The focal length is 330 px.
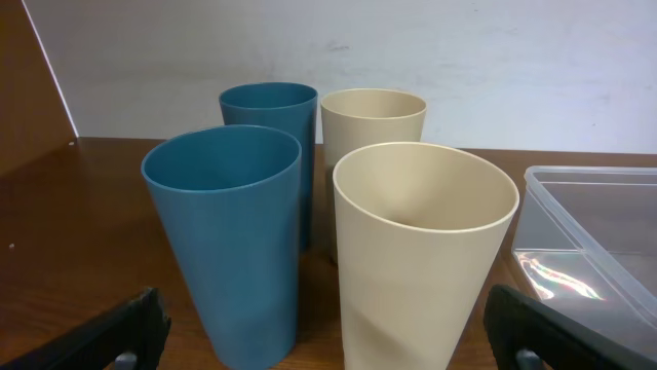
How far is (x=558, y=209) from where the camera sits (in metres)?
0.27

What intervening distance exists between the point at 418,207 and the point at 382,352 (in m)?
0.09

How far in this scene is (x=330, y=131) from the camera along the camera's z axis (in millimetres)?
272

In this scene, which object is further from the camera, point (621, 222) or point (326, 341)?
point (621, 222)

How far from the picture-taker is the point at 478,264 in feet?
0.48

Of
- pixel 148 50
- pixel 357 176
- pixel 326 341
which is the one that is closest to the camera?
pixel 357 176

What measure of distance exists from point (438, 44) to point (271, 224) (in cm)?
47.7

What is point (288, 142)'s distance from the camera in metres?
0.22

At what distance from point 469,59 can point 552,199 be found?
0.34m

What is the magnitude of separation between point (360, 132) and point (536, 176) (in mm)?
187

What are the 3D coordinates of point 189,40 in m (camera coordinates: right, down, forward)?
(-0.238, -0.247, 0.563)

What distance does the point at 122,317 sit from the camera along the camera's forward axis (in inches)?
2.97

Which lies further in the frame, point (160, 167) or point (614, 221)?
point (614, 221)

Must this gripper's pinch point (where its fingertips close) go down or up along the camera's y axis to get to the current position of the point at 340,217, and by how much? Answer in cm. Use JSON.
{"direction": "up", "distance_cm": 1.9}

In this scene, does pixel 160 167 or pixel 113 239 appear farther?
pixel 113 239

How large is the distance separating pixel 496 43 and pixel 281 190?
507mm

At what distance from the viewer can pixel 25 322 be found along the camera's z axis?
290 mm

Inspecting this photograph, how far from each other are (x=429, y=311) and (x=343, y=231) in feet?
0.18

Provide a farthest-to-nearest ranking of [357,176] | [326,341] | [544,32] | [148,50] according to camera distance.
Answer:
[148,50] → [544,32] → [326,341] → [357,176]

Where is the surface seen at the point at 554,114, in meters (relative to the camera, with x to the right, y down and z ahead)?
(0.391, -0.124, 0.573)

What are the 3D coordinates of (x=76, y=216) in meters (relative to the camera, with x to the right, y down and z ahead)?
(-0.329, 0.039, 0.428)

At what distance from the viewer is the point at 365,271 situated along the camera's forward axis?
15.6 cm

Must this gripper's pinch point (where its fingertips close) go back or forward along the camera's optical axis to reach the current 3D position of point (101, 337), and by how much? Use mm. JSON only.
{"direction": "back", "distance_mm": 27}

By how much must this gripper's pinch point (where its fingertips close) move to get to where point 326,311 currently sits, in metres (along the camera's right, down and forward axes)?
(-0.001, 0.080, 0.204)

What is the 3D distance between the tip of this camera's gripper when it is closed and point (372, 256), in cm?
5.7

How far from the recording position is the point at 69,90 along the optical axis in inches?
24.64

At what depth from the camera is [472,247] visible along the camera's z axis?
137 mm
